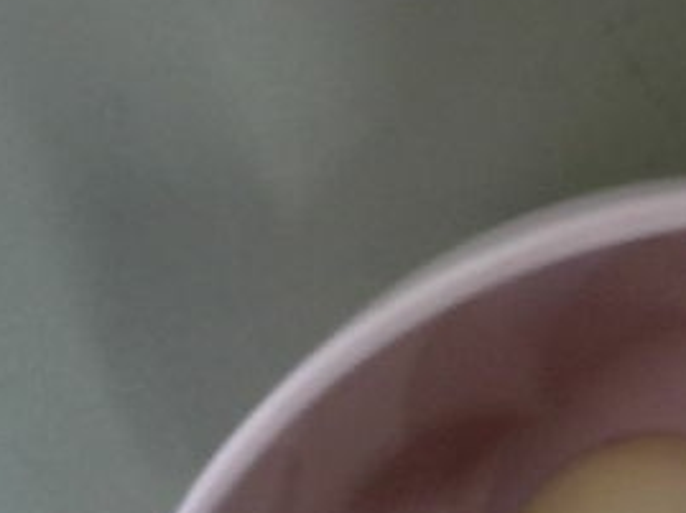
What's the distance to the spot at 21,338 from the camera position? Estimated at 17 centimeters.
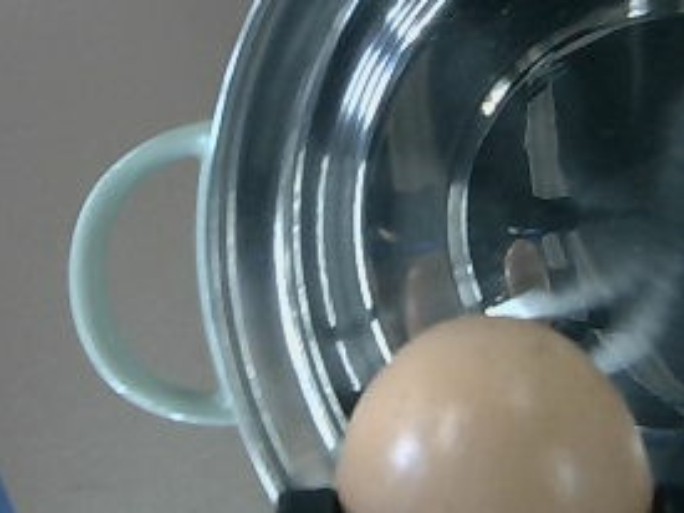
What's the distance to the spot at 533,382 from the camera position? Estimated at 15 centimeters.
